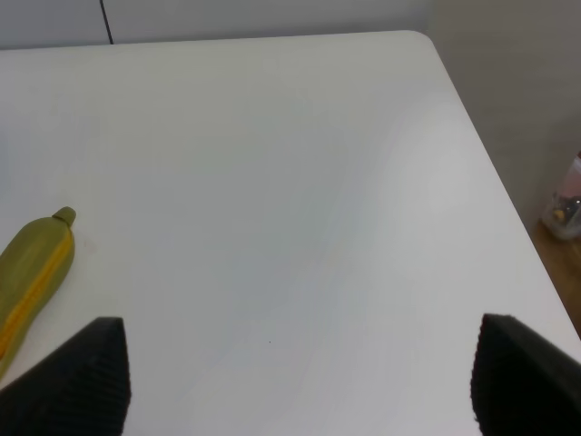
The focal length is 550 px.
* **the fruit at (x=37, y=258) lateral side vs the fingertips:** left
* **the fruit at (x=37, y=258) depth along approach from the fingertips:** 29.5cm
